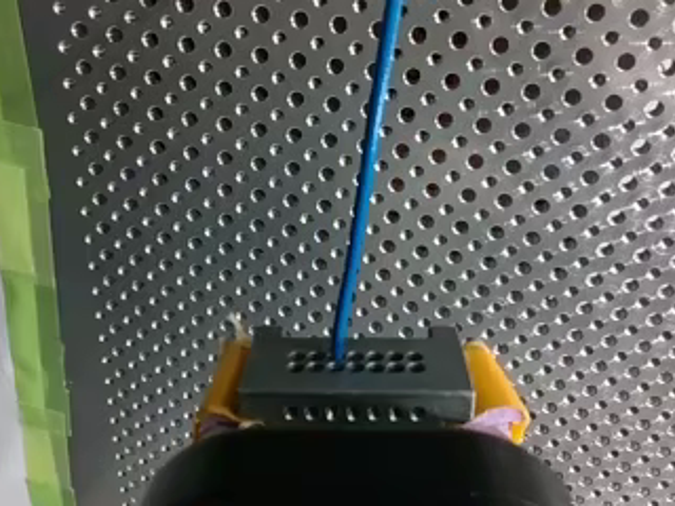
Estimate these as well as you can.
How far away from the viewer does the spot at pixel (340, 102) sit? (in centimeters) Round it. It's roughly 34 cm from the lens.
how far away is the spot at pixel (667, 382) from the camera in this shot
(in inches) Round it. The camera is 15 in from the spot at pixel (667, 382).
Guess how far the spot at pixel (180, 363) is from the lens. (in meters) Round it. Depth: 0.45 m.
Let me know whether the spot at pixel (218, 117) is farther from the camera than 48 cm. no
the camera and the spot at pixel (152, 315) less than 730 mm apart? yes
